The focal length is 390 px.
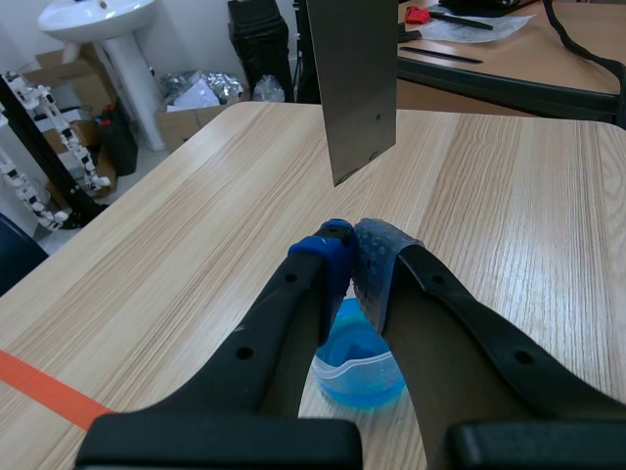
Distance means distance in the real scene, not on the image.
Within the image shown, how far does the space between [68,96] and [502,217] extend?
2.367 meters

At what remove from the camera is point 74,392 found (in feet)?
1.025

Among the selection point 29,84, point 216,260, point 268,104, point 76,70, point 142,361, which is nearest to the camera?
point 142,361

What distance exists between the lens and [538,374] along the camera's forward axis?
64 mm

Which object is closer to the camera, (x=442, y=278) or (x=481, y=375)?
(x=481, y=375)

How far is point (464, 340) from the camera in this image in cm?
7.7

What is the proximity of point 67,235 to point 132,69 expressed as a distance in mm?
957

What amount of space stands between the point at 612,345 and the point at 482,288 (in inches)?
3.86

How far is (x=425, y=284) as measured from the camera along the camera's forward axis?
3.61 inches

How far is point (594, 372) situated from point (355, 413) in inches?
6.75

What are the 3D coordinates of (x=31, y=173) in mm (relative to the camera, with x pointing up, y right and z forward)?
(293, -1226, 1639)

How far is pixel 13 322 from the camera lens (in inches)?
14.97

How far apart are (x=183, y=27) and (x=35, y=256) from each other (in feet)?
6.849

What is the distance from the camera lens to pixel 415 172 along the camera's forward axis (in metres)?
0.473

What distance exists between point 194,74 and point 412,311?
8.122ft

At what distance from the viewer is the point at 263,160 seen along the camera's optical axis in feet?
1.791

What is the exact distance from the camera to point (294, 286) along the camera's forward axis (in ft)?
0.302

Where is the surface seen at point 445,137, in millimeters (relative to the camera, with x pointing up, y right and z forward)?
(142, 176, 522)

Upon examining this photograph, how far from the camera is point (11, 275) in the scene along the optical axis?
50.7 cm

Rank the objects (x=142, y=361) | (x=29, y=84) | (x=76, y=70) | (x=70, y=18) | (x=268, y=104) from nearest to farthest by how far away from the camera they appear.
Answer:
(x=142, y=361) → (x=268, y=104) → (x=29, y=84) → (x=70, y=18) → (x=76, y=70)

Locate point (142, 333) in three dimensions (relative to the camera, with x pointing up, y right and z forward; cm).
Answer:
(-8.3, -15.9, 34.9)

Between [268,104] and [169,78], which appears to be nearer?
[268,104]
